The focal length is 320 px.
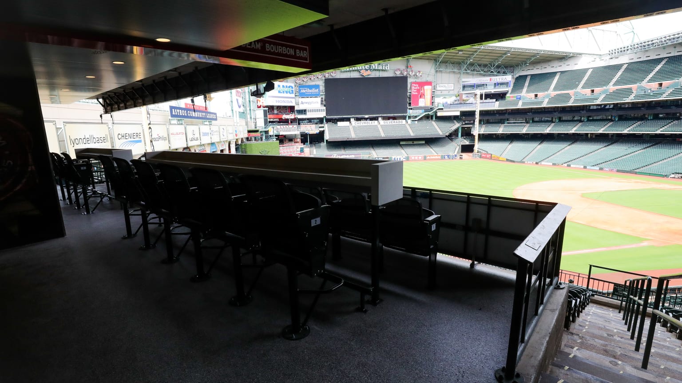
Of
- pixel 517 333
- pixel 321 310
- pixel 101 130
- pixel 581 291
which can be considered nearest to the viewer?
pixel 517 333

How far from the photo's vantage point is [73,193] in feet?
31.0

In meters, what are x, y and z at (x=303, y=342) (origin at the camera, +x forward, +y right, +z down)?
(2.62, -0.30, 1.23)

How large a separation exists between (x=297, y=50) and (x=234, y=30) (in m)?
2.14

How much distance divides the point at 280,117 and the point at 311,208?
50.1 m

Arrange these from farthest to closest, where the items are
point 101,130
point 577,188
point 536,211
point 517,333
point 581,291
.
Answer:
1. point 577,188
2. point 101,130
3. point 581,291
4. point 536,211
5. point 517,333

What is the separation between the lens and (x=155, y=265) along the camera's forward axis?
415 centimetres

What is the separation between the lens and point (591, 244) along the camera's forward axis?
1278 centimetres

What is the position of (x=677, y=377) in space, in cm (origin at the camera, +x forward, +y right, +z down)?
(313, 327, 181)

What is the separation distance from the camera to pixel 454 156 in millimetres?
44281

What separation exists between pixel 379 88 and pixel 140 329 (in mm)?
45124

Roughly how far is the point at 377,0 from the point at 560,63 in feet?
176

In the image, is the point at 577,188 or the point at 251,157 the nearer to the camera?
the point at 251,157

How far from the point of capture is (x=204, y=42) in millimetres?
3395

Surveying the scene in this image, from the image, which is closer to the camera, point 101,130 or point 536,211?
point 536,211

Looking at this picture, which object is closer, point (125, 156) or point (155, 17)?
point (155, 17)

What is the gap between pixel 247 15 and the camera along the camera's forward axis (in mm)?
2529

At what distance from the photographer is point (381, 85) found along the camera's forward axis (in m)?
44.4

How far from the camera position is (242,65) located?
14.4 ft

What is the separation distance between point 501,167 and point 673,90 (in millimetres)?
17632

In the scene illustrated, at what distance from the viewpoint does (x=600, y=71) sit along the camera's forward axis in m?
40.5

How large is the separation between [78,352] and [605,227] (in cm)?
1916

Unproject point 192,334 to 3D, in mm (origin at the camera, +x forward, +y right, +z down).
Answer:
(2734, -1259, 1218)
